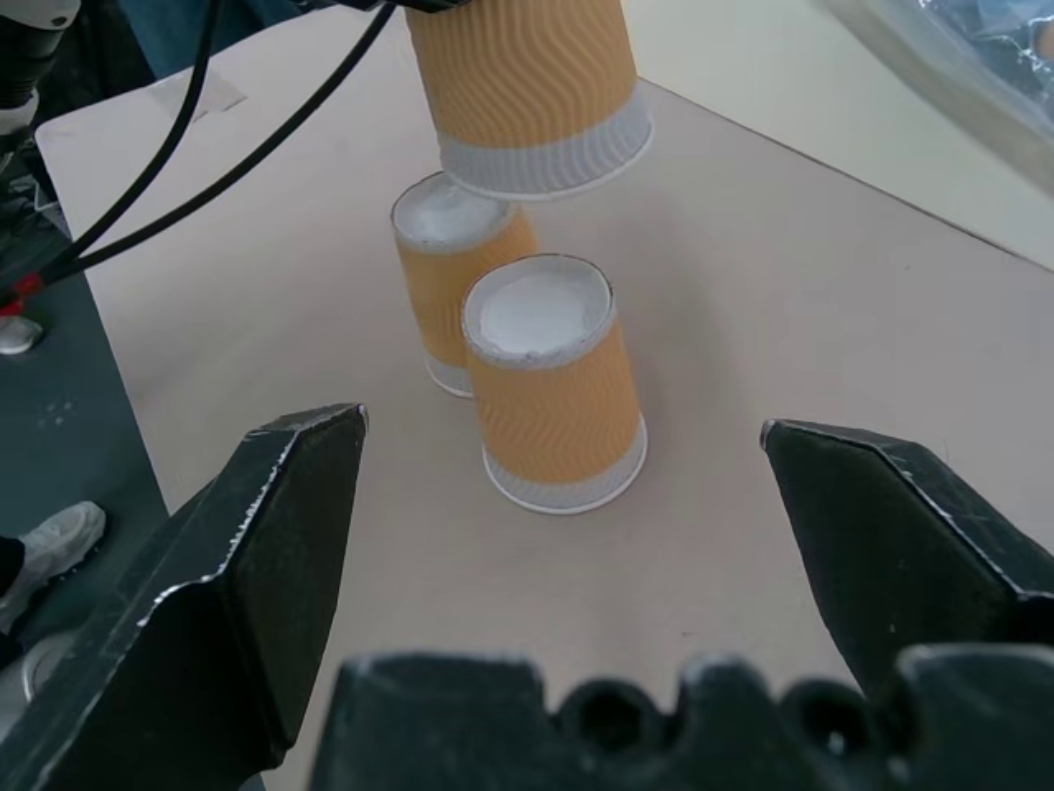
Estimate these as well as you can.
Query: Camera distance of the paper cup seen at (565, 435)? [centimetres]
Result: 23.0 centimetres or so.
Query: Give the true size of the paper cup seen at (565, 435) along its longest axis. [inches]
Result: That's around 4.0 inches.
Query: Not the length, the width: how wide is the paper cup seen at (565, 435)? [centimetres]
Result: Something like 5.6 centimetres.
